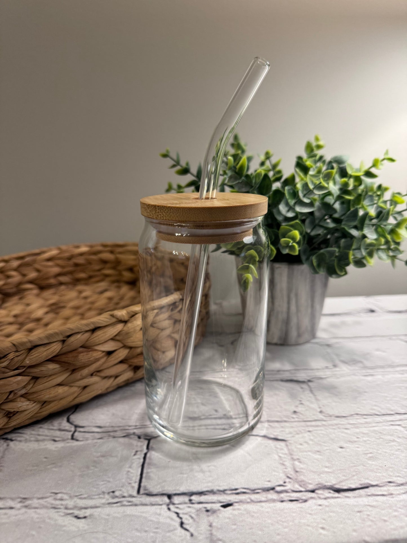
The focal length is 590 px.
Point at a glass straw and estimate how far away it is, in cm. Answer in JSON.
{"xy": [196, 249], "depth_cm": 32.2}
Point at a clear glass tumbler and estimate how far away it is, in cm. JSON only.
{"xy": [217, 326], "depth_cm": 35.2}
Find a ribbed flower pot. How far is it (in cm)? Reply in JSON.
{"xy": [294, 303], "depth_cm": 42.1}
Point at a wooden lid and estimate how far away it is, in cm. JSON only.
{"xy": [204, 207], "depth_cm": 28.8}
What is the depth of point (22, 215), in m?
0.547
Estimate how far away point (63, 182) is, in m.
0.542
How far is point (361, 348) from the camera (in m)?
0.436
